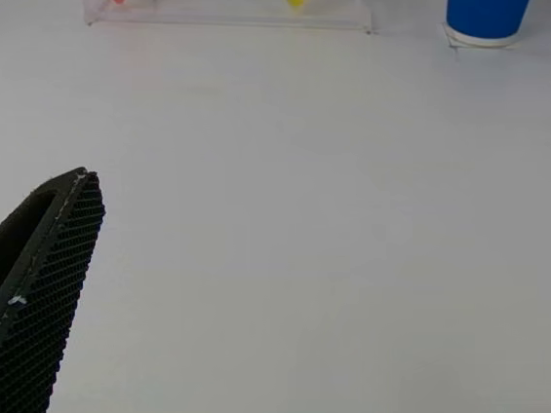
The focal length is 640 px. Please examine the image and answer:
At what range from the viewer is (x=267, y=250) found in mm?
315

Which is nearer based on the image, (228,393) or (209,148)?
(228,393)

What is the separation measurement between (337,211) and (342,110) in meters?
0.107

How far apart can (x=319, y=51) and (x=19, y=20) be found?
0.821 ft

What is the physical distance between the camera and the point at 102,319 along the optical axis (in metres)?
0.279

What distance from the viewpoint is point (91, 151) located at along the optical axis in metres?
0.381

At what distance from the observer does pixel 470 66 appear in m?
0.478

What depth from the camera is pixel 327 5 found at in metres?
0.547

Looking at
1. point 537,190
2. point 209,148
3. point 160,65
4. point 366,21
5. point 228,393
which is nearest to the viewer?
point 228,393

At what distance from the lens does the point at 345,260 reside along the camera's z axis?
311 millimetres

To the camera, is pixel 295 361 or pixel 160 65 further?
pixel 160 65

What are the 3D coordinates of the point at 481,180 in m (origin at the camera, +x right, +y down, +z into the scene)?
(0.119, -0.015, 0.364)

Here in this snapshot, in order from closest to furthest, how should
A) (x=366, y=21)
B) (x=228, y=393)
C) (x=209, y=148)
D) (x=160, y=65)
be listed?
(x=228, y=393) → (x=209, y=148) → (x=160, y=65) → (x=366, y=21)

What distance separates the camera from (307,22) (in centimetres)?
53.0

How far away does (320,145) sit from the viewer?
0.388 meters

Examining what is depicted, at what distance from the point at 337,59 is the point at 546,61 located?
0.536 ft

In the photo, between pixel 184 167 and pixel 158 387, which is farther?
pixel 184 167

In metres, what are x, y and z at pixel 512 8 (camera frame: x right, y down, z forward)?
(0.182, -0.152, 0.480)

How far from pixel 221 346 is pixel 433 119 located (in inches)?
8.89

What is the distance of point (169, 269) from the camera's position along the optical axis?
1.000 ft

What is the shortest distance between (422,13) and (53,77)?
31.4 cm

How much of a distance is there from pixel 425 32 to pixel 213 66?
0.185 metres

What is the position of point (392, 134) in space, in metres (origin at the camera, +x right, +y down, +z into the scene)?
(0.074, -0.045, 0.400)
